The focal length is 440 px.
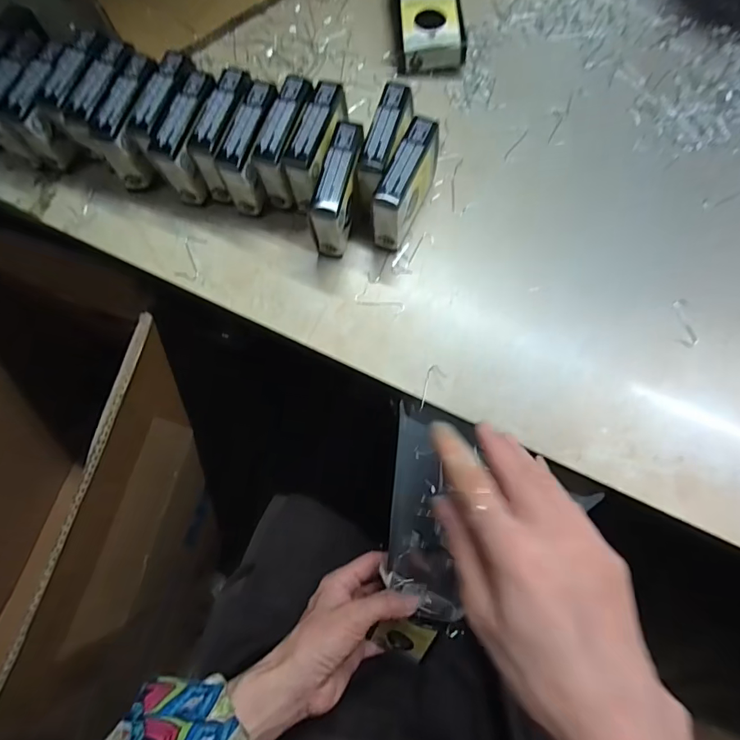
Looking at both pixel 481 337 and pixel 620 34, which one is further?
pixel 620 34

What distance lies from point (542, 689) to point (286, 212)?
333 millimetres

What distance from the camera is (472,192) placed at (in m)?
0.35

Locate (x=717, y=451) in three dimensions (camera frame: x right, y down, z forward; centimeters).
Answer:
(23.2, 5.5, 29.4)

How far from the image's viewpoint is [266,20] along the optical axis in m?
0.40

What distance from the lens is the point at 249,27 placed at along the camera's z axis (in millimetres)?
396

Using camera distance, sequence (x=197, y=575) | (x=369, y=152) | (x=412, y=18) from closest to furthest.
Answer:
(x=369, y=152) → (x=412, y=18) → (x=197, y=575)

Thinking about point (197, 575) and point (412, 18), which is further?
point (197, 575)

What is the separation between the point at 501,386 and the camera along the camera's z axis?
307mm

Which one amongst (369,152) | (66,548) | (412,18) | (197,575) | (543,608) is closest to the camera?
(543,608)

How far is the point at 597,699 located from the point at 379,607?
7.16 inches

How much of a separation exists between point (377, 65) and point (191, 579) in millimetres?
654

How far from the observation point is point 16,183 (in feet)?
1.17

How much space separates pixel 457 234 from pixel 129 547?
1.358 ft

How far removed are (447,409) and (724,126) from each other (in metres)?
0.33

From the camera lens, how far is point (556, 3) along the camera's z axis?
396 millimetres

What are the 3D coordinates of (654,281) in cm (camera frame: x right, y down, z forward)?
(21.1, -6.6, 32.6)

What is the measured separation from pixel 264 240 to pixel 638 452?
30.7 centimetres

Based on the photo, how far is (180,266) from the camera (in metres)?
0.33

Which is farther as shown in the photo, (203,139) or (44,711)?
(44,711)

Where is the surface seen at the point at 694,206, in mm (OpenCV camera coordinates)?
(252, -127, 342)

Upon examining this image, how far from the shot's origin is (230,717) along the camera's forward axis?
0.940 ft

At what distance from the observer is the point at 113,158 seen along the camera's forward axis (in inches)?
12.62
